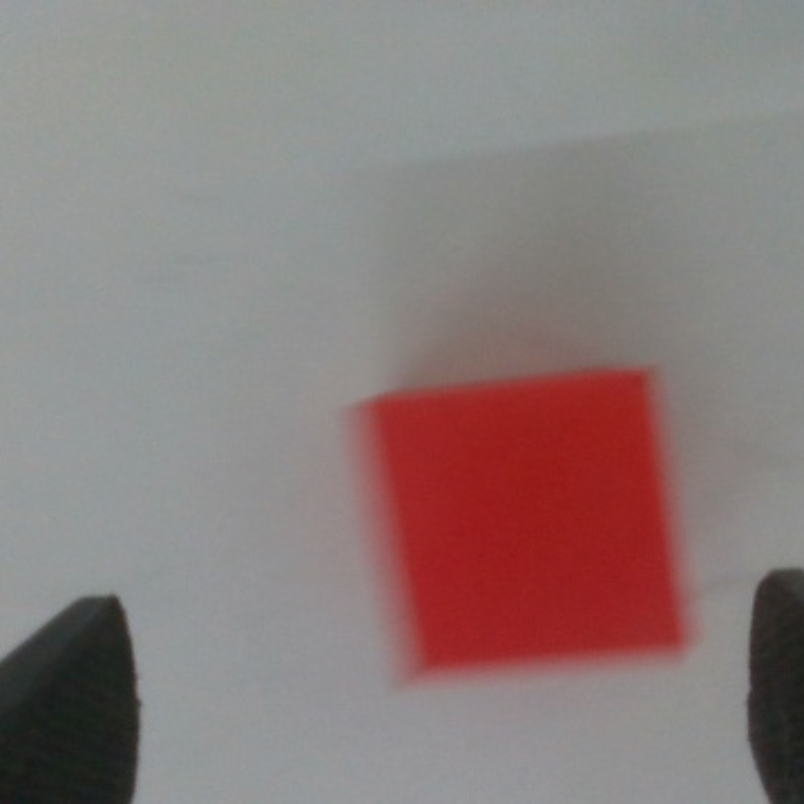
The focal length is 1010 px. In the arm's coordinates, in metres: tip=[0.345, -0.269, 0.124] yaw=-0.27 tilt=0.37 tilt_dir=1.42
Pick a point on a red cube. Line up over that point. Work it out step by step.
Red cube: pixel (521, 467)
Spot straight below the gripper: (470, 562)
Error right in the image ≈ 0.010 m
Error up in the image ≈ 0.016 m
Image right, in the arm's axes = (cos(yaw), sin(yaw)) = (cos(-0.27), sin(-0.27)) = (0.964, -0.267)
Image up, in the arm's axes = (-sin(yaw), cos(yaw)) = (0.267, 0.964)
Move = error right × image right + error up × image up = 0.010 × (0.964, -0.267) + 0.016 × (0.267, 0.964) = (0.014, 0.013) m
New position = tip + move = (0.345, -0.269) + (0.014, 0.013) = (0.359, -0.256) m
Distance to move = √(0.014² + 0.013²) = 0.019 m
Already lined up (within 0.02 m)? 0.019 < 0.02, so yes
